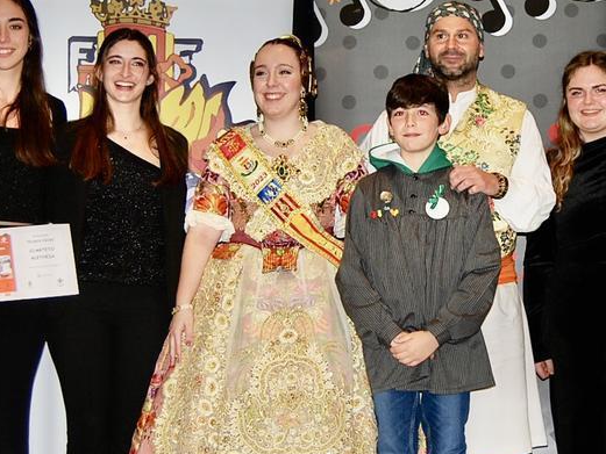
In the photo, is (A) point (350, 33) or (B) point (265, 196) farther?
(A) point (350, 33)

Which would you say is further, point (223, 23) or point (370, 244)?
point (223, 23)

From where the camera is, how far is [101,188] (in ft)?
11.1

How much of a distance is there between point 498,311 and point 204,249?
0.85m

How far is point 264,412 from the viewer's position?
3.13 metres

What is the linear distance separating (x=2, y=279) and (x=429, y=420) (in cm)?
118

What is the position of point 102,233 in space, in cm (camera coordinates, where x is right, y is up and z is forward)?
(-55, -2, 337)

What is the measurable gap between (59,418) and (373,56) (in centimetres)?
162

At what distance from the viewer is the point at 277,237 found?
3.25m

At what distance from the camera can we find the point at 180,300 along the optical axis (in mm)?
3305

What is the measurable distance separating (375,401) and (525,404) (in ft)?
1.75

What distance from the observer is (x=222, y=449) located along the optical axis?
124 inches

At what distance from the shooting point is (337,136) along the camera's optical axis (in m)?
3.37

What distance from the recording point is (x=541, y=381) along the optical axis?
3876 millimetres

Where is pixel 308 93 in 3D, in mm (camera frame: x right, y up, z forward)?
(18, 371, 3352)

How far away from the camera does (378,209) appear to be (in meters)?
3.12

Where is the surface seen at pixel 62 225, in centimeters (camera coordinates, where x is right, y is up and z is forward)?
(-63, 0, 324)

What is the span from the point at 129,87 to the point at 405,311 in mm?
1038

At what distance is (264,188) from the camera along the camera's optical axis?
3.26 m

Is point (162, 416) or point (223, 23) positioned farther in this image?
point (223, 23)

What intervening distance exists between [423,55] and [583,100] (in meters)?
0.58
